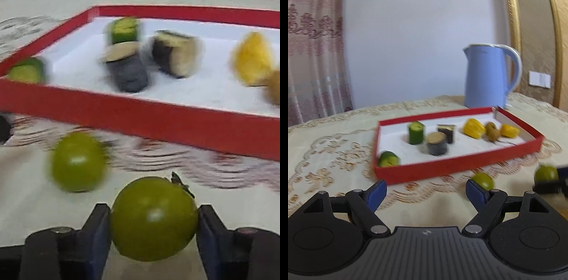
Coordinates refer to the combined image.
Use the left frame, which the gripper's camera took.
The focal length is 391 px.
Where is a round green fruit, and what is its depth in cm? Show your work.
Position in the image: (155, 218)
Opposite edges: (154, 176), (154, 261)
Size in pixels = 261 - 176 = 85 px
Real size ≈ 3.0 cm
Depth = focal length * real size / size in pixels = 391 * 3.0 / 85 = 13.8 cm
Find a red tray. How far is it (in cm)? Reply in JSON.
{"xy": [191, 138], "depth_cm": 25.1}
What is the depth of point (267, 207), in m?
0.205
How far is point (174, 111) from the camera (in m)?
0.243
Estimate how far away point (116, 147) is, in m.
0.264
